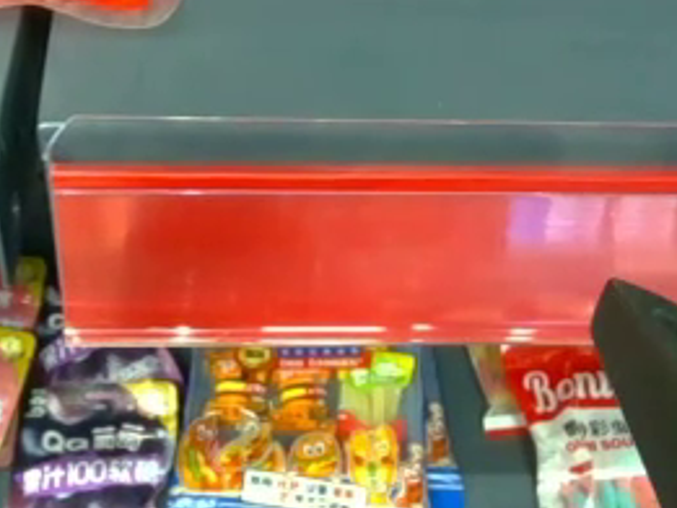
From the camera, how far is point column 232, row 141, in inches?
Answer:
6.8
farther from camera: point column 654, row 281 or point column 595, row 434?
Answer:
point column 595, row 434
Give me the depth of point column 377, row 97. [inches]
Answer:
7.2
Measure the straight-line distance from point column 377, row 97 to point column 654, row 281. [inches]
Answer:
2.8
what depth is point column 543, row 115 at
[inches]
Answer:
7.3
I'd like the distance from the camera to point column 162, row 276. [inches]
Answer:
6.9
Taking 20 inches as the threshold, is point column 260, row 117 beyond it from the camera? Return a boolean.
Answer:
False
